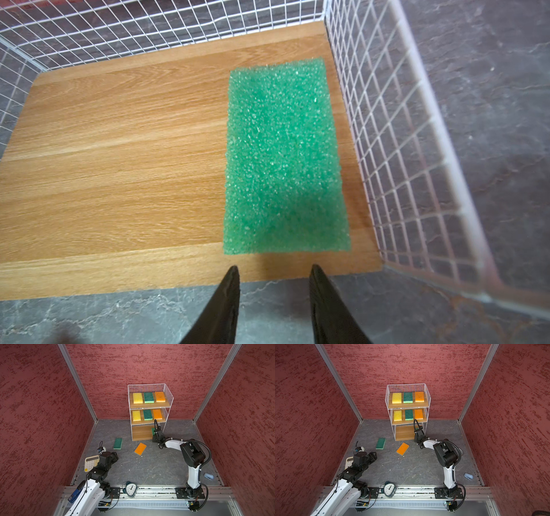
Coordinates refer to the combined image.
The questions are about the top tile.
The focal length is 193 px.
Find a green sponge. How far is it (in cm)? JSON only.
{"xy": [283, 154], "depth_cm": 11.5}
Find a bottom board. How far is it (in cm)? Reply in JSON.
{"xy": [119, 148], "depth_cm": 15.4}
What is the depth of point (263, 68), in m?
0.137
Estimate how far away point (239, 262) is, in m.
0.117
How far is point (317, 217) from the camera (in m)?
0.102
